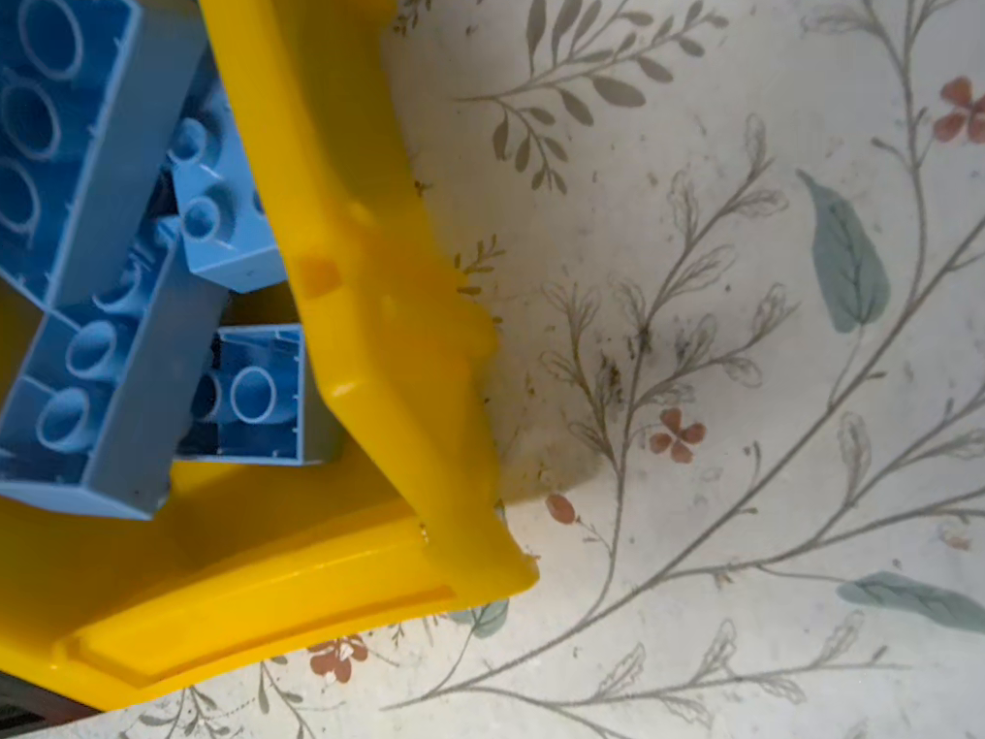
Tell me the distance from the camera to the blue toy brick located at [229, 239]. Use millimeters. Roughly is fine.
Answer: 139
